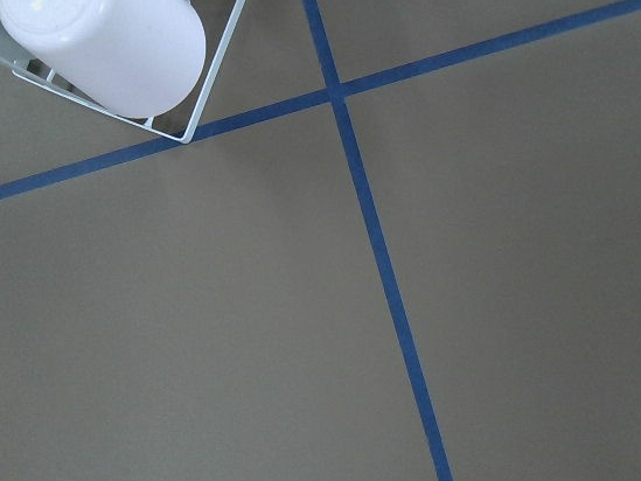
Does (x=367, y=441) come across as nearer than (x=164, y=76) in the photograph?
No

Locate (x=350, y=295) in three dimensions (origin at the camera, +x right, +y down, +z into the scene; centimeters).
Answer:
(2.1, 3.9, 38.4)

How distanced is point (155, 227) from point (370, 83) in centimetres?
18.4

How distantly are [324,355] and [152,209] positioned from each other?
16.1 centimetres

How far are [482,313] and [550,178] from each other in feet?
0.344

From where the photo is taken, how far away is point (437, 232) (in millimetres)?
380

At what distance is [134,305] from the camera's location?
391 millimetres

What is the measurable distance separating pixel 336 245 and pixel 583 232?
0.170 m

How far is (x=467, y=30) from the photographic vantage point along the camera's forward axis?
0.376 m

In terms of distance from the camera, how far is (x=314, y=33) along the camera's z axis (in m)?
0.380

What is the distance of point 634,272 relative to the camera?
375mm

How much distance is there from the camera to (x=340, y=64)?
38.0cm

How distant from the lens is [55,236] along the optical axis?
0.392m

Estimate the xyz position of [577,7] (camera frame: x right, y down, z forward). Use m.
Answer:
(0.177, -0.161, 0.372)

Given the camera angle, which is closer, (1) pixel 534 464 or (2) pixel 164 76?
(2) pixel 164 76

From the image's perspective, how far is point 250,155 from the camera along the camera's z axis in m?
0.384

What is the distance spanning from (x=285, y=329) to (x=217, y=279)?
0.060m

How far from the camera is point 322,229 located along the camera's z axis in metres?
0.384

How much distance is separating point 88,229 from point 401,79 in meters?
0.247

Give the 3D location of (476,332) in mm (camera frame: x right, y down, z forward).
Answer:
(109, 64, 381)
